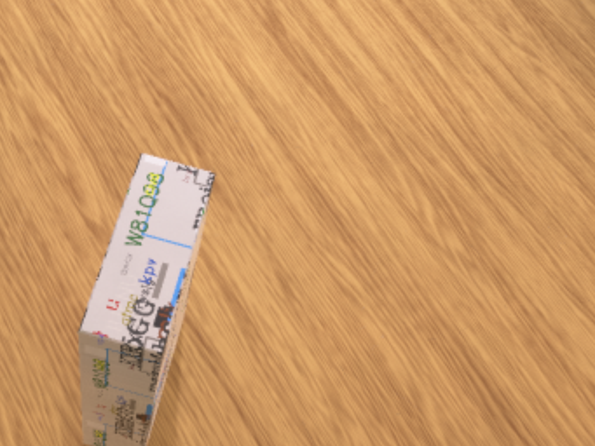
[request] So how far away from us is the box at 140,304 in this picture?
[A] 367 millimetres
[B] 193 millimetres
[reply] A
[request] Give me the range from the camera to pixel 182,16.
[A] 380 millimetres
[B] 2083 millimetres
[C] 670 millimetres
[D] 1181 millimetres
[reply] C
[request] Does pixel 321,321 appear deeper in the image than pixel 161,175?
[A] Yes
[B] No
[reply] A
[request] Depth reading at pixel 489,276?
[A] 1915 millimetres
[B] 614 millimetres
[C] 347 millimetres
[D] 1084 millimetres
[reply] B
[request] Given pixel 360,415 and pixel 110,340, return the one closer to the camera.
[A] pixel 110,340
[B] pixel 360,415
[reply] A
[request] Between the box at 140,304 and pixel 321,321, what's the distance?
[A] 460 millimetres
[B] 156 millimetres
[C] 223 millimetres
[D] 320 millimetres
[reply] C
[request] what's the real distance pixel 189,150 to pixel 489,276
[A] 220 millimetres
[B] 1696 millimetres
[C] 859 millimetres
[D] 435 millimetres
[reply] A
